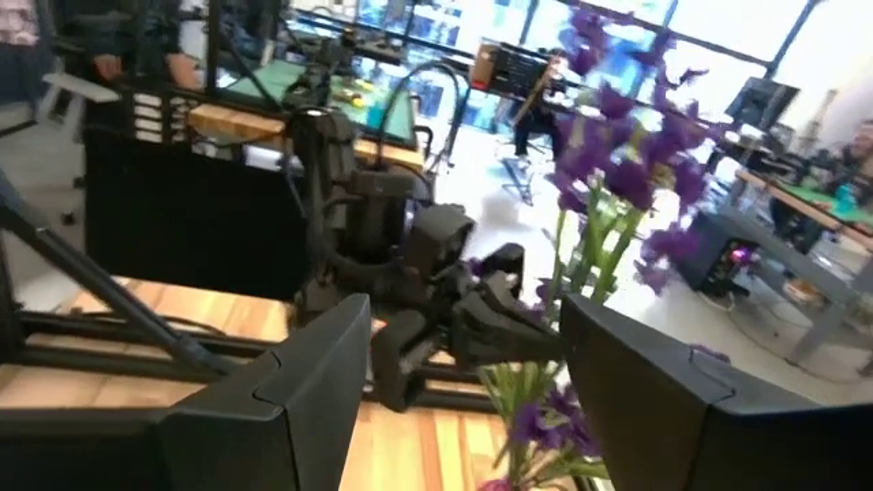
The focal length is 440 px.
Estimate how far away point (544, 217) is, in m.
3.596
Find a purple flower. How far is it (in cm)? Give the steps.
Position in the image: (629, 184)
Edge pixels: (610, 168), (652, 195)
Span in the image = √((652 - 610)² + (195 - 168)²) = 50 px
Physical span ≈ 2.6 cm
Depth = focal length × physical span / span in the image = 440 × 2.6 / 50 = 22.9 cm
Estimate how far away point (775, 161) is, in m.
3.201
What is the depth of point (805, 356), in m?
2.597
